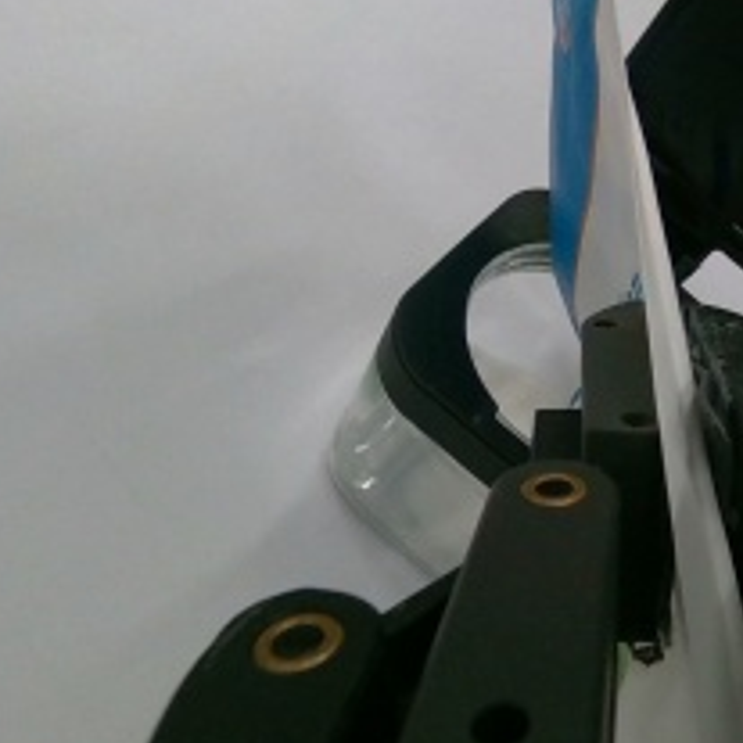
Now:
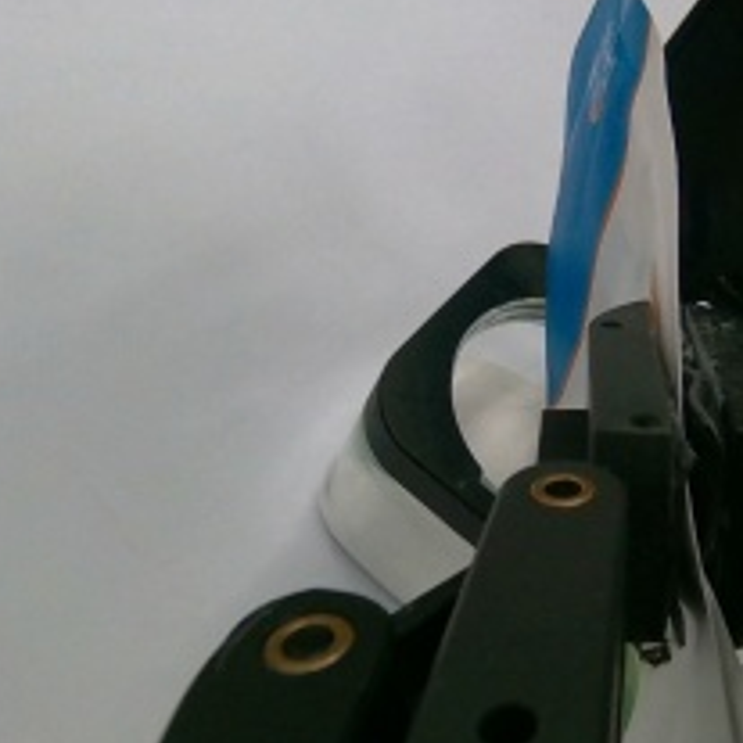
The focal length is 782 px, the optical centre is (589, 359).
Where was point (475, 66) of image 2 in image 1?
[475, 29]
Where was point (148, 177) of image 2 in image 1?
[148, 133]
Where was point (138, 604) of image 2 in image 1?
[146, 557]
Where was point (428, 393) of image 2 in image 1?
[442, 332]
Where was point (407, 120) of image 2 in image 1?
[408, 81]
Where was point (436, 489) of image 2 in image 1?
[452, 428]
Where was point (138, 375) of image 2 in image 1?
[142, 329]
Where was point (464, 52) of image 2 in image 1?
[464, 15]
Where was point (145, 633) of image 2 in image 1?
[154, 586]
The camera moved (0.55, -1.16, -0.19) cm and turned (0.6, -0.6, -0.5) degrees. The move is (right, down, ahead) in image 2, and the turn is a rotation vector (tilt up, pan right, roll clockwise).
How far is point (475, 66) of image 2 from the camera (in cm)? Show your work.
In image 1: (475, 29)
Lens distortion: small
Without the rotation = (475, 29) rotated by (-0.6, 0.6, 0.5) degrees = (487, 38)
Disparity in y = 38 - 66 = -28 px
Pixels from centre = 38 - 359 = -321 px
Depth = (focal length * move down - pixels from centre * move ahead) / disparity = (782 * (-1.16) - (-321) * (-0.19)) / (-28) = (-907.12 - 60.99) / (-28) = -968.11 / (-28) = 34.6 cm
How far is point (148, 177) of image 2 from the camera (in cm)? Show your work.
In image 1: (148, 133)
Lens distortion: small
Without the rotation = (148, 133) rotated by (-0.6, 0.6, 0.5) degrees = (162, 139)
Disparity in y = 139 - 177 = -38 px
Pixels from centre = 139 - 359 = -220 px
Depth = (focal length * move down - pixels from centre * move ahead) / disparity = (782 * (-1.16) - (-220) * (-0.19)) / (-38) = (-907.12 - 41.8) / (-38) = -948.92 / (-38) = 25.0 cm
